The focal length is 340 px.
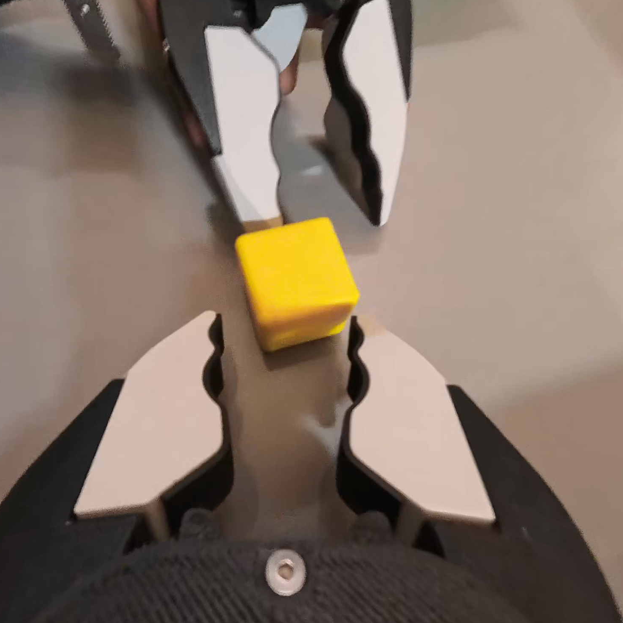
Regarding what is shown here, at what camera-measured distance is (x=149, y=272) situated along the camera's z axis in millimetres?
177

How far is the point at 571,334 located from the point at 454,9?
0.855 ft

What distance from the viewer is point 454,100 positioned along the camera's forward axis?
248 millimetres

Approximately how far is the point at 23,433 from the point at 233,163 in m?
0.150

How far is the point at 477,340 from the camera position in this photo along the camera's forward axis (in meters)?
0.181

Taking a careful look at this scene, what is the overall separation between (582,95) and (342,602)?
336mm

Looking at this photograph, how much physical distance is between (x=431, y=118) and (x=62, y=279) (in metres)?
0.243

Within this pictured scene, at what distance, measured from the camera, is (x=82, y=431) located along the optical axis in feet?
0.233

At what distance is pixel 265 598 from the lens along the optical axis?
4.4 cm

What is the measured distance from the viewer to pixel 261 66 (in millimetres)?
139

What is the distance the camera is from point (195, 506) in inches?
2.57

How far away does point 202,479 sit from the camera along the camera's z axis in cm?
6.5

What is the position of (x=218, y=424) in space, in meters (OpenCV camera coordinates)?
(-0.022, 0.027, 0.076)

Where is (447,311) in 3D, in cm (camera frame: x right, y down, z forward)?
(6.9, 0.1, 18.5)

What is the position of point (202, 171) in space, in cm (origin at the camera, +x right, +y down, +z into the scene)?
(-6.7, -8.1, 20.5)

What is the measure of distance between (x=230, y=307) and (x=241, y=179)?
61 mm

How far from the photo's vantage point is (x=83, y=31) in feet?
0.645

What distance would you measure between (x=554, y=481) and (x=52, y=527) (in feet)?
0.619
